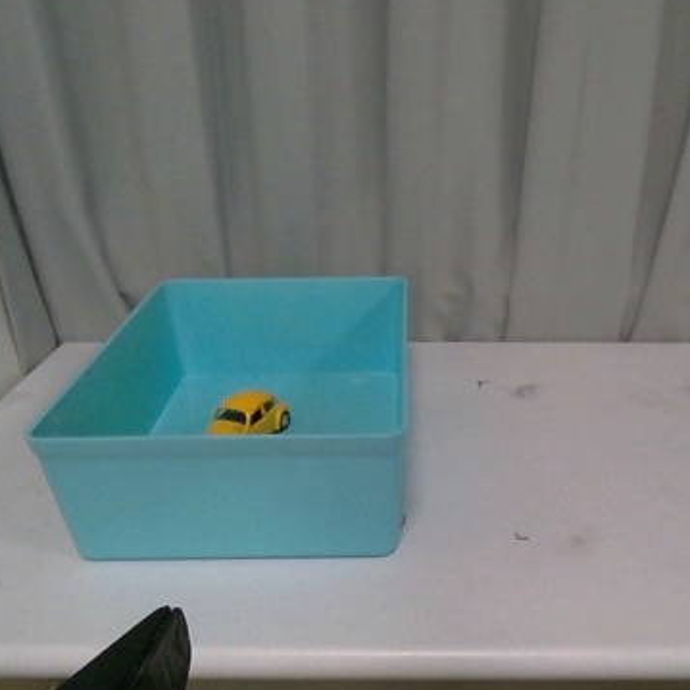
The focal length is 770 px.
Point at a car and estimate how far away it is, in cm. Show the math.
Position in the image: (252, 410)
Endpoints: (216, 411), (289, 411)
Apparent size = 289 - 216 = 73 px
Physical size ~ 6.2 cm
Distance = focal length * physical size / apparent size = 770 * 6.2 / 73 = 65.4 cm
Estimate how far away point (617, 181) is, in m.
0.690
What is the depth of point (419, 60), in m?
0.640
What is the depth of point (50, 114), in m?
0.662
